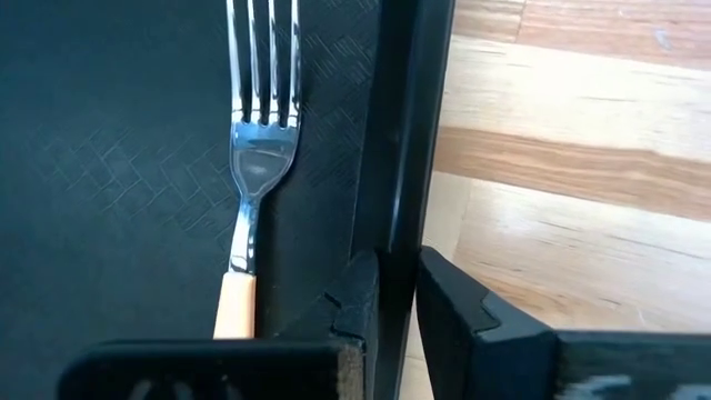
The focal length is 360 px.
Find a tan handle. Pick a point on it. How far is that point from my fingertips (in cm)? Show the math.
Where the fingertips would meet: pixel (396, 262), depth ≈ 10.9 cm
Tan handle: pixel (236, 307), depth ≈ 12.3 cm
Ahead = object depth − fingertip depth = 12.3 − 10.9 = 1.4 cm
Right of the fingertips ≈ -5.4 cm
Down from the fingertips ≈ 1.8 cm
Straight-line distance = √(ahead² + right² + down²) = √(1.4² + (-5.4)² + 1.8²) = 5.9 cm
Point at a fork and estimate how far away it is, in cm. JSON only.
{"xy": [262, 131], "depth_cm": 12.5}
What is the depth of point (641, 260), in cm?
10.9
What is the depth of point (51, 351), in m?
0.139
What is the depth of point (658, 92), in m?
0.104
